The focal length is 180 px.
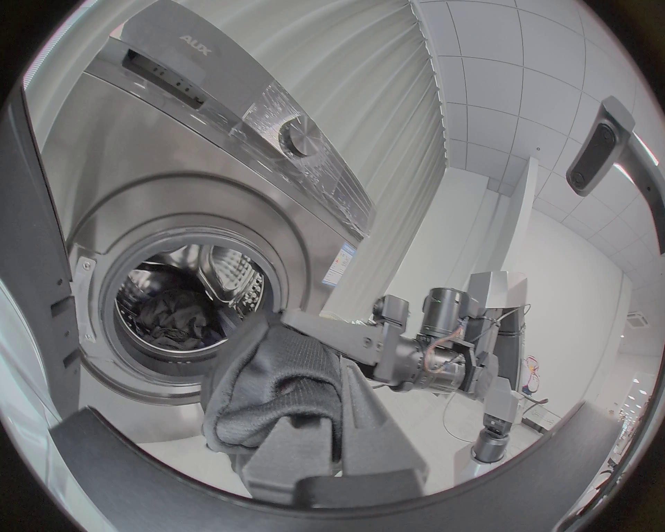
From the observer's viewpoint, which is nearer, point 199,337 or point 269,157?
point 269,157

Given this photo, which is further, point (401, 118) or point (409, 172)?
point (409, 172)

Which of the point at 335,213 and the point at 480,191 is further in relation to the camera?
the point at 480,191

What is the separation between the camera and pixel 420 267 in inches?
92.24

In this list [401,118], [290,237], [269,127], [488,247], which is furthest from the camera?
[488,247]

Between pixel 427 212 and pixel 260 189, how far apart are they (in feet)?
9.262

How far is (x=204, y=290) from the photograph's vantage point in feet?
1.634

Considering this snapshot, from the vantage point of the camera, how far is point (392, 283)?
2.453m

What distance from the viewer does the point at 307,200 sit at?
0.966 feet

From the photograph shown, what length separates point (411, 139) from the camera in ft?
4.494

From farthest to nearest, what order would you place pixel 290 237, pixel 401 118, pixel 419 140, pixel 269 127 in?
1. pixel 419 140
2. pixel 401 118
3. pixel 290 237
4. pixel 269 127

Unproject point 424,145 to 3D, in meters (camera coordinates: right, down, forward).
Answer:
(1.013, -1.308, 1.614)

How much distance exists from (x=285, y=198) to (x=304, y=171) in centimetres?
5.1

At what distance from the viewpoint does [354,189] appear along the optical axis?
1.197 feet

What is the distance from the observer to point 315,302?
17.54 inches

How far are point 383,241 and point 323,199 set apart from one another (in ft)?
5.159

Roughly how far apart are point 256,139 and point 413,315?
8.237 ft

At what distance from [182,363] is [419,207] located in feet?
8.520

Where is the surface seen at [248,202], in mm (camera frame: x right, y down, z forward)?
(-117, -88, 233)

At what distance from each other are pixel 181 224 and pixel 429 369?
34.4 centimetres

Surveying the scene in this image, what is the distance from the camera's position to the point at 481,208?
7.223 feet

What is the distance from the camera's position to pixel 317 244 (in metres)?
0.362

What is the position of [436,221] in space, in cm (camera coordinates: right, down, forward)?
(154.8, -64.3, 240.0)
